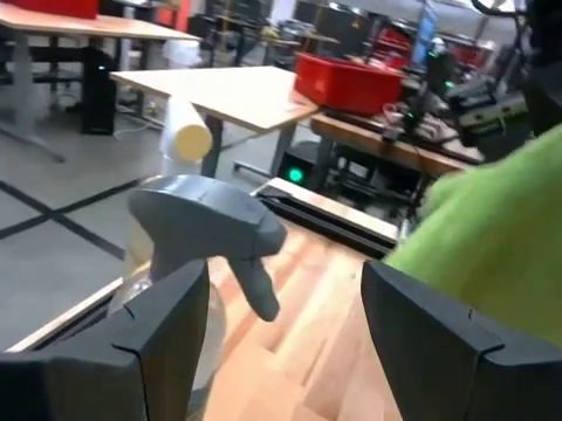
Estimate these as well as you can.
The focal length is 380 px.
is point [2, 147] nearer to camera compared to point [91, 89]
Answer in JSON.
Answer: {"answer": true}
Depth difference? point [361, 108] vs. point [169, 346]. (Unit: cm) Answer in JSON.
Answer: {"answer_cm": 189}
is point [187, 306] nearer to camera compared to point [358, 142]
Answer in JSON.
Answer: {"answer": true}
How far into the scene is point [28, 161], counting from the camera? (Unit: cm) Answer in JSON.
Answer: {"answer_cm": 253}
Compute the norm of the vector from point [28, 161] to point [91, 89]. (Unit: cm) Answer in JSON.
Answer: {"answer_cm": 101}
